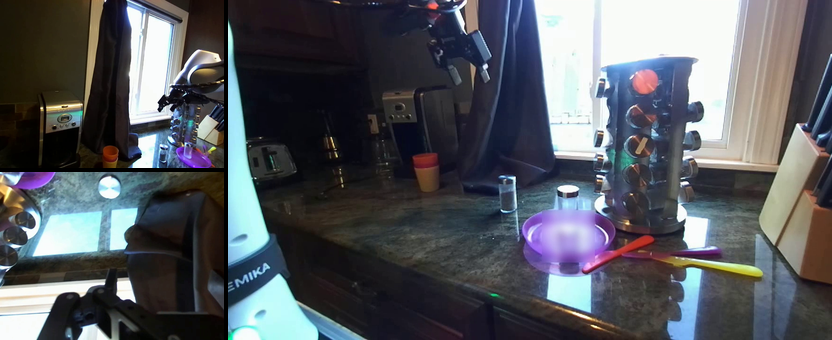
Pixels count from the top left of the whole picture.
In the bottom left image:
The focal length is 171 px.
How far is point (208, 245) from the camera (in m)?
0.38
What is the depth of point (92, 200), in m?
0.45
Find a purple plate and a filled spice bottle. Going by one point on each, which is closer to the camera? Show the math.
Purple plate: pixel (35, 180), depth ~ 39.4 cm
Filled spice bottle: pixel (109, 187), depth ~ 33.1 cm
Comparison: 33.1 < 39.4
Closer: filled spice bottle
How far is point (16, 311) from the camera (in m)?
0.68
